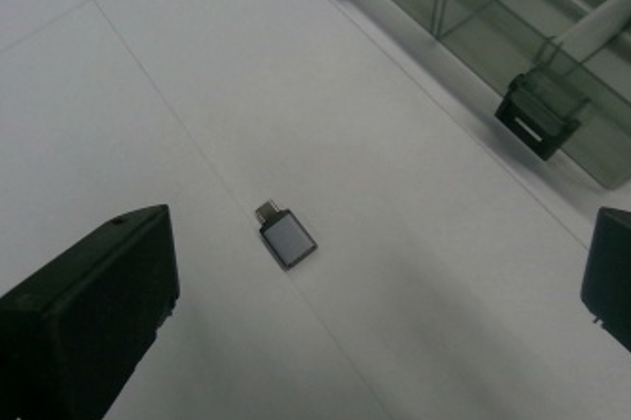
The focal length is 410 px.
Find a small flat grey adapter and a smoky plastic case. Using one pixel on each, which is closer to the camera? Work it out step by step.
Small flat grey adapter: pixel (287, 237), depth ≈ 15.4 cm
Smoky plastic case: pixel (622, 114), depth ≈ 12.2 cm
Compare the depths: 12.2 < 15.4
Closer: smoky plastic case
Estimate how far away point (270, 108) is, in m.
0.182
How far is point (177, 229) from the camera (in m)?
0.167
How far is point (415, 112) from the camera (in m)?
0.175
